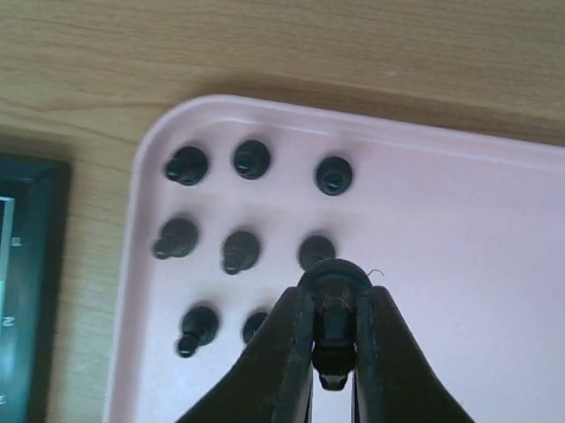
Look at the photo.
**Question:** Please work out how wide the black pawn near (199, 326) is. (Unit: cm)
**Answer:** 1.4

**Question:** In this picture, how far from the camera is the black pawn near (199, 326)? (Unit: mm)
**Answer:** 182

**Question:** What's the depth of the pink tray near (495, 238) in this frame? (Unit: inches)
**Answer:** 7.4

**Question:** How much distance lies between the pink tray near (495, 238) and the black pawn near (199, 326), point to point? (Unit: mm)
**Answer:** 124

